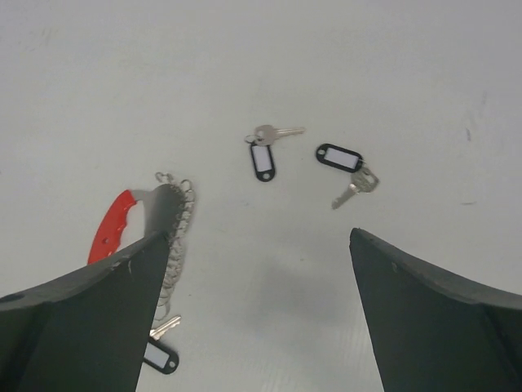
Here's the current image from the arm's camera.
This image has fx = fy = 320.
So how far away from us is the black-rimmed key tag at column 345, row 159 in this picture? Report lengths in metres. 0.314
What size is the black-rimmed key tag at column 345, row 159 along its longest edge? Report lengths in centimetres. 4.6
